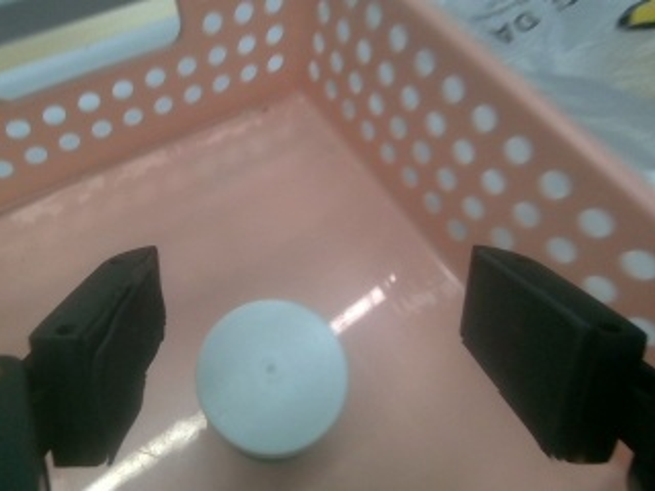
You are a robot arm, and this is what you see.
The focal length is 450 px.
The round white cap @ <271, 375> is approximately 4.0 cm in width.
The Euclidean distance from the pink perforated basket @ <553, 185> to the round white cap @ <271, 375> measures 10.0 cm.
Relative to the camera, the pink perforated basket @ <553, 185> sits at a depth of 13.2 cm.
